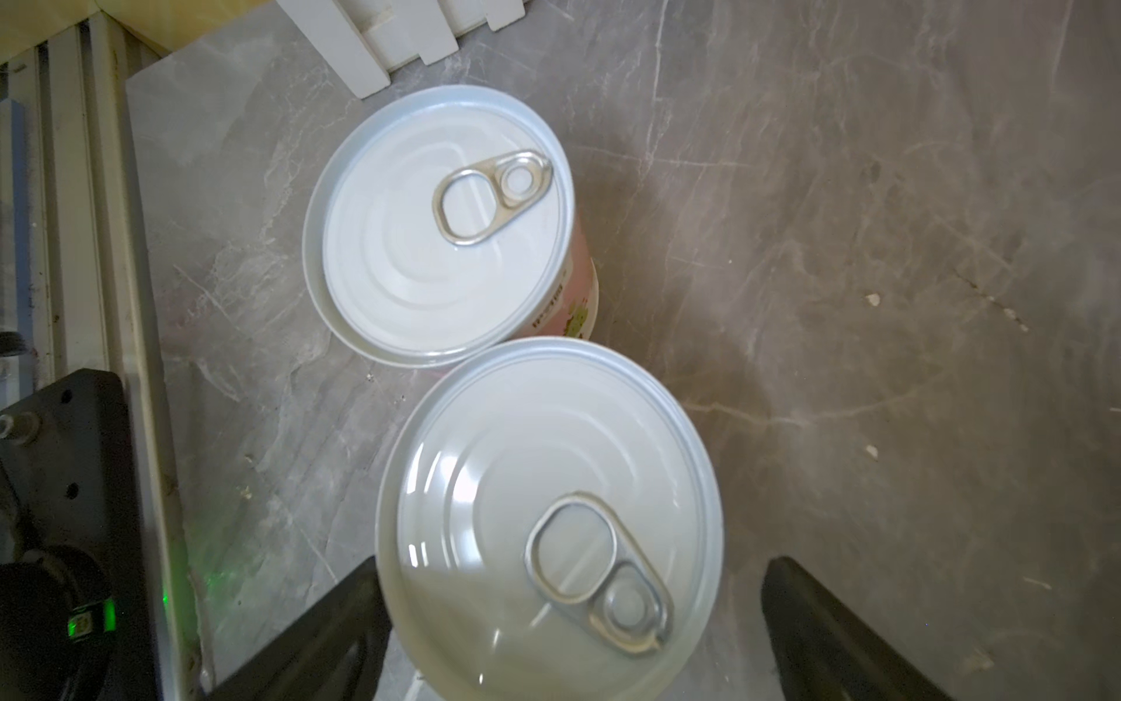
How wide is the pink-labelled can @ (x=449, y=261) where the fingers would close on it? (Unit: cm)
Best guess: 7.5 cm.

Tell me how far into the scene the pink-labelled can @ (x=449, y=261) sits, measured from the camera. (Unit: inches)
I'd estimate 4.0 in.

